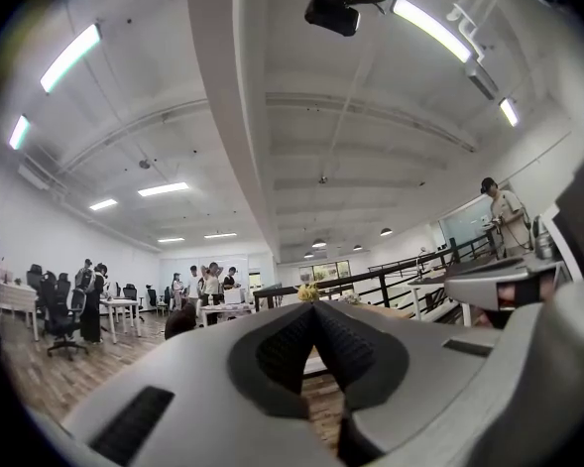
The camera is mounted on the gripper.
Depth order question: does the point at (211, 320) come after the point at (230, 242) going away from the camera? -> no
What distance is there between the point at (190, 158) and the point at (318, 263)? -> approximately 579cm
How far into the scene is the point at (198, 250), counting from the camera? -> approximately 582cm
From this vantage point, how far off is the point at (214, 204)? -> approximately 470cm
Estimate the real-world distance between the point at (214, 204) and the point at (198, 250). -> approximately 241cm
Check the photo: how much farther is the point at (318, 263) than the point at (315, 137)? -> approximately 369cm
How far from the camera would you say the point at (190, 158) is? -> approximately 278cm
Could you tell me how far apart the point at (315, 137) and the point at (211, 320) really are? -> approximately 449cm
